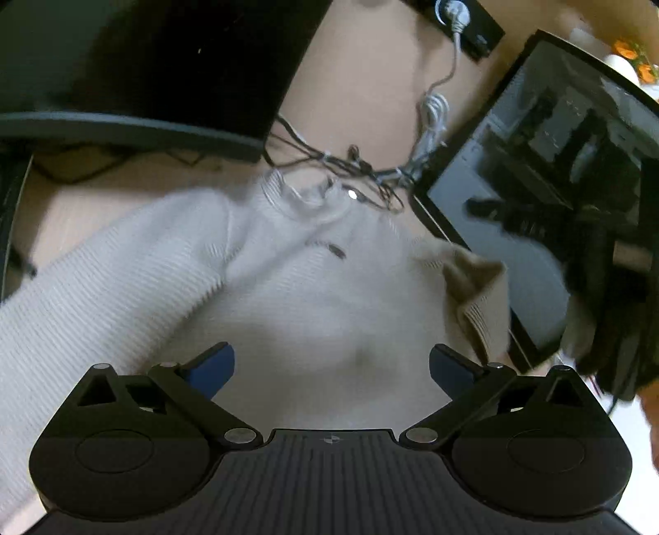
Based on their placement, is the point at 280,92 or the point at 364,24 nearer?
the point at 280,92

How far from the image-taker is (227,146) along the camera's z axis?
0.179 meters

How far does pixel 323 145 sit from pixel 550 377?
450 mm

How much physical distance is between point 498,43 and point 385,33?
0.729 ft

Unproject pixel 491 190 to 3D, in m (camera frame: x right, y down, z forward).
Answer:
(0.242, -0.120, 0.401)

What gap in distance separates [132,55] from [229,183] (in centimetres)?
20.8

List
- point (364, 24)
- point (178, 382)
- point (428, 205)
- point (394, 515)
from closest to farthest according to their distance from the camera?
1. point (394, 515)
2. point (178, 382)
3. point (364, 24)
4. point (428, 205)

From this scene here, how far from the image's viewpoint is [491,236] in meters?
0.397

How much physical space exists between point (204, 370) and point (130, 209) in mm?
198

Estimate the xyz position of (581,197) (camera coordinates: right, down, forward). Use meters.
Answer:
(0.333, -0.098, 0.295)

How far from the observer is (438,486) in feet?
0.143

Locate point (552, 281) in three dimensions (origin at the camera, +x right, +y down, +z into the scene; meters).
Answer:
(0.286, 0.012, 0.318)

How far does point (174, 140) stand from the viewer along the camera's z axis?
0.525 feet

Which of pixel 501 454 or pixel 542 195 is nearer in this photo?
pixel 501 454

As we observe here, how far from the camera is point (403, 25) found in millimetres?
321

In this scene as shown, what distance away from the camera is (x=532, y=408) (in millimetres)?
61

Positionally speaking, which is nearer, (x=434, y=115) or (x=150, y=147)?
(x=150, y=147)

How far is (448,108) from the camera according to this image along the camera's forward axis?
0.444 meters

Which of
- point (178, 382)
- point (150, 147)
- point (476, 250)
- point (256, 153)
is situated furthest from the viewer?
point (476, 250)

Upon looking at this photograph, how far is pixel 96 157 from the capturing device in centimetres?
23.5

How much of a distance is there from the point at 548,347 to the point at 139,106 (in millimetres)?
473

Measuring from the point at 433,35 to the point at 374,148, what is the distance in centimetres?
22.4

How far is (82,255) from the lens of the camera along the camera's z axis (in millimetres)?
169
